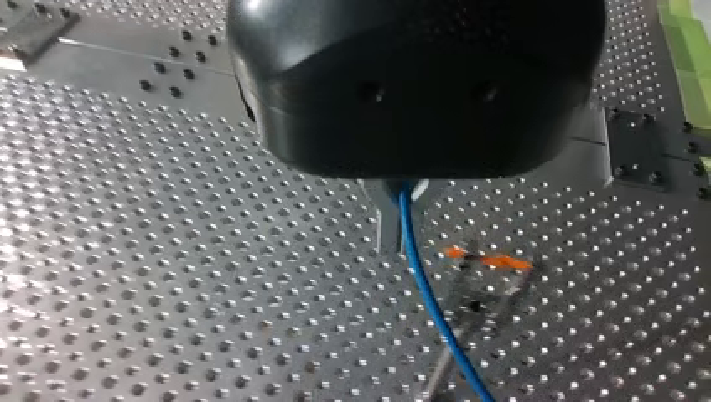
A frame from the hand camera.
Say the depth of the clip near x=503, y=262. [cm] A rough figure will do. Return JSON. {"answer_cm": 40}
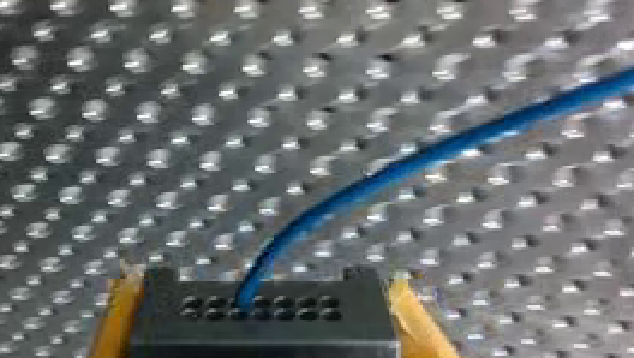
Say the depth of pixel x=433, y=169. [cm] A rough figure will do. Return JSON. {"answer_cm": 25}
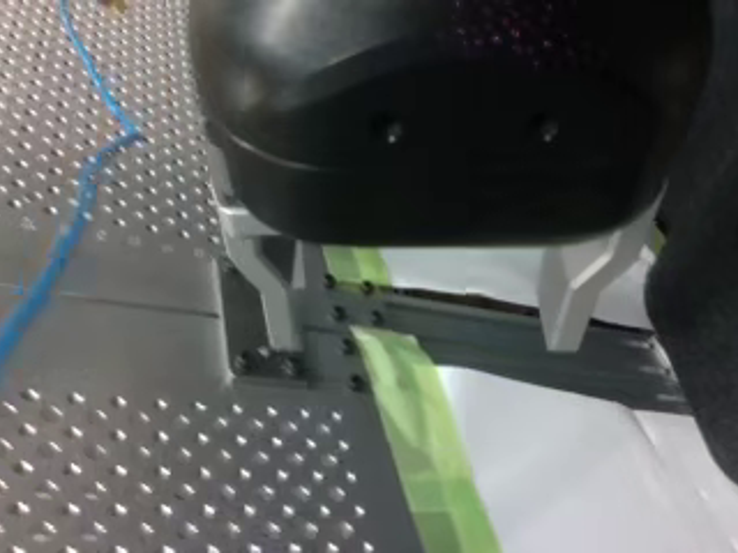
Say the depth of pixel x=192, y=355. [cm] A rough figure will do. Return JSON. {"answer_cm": 40}
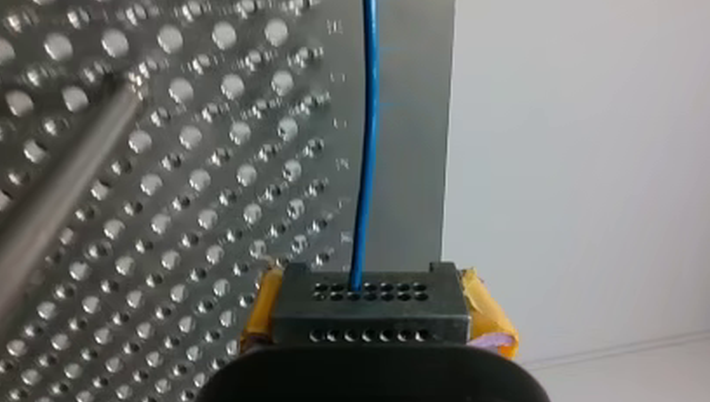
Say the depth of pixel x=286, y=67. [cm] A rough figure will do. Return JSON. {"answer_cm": 21}
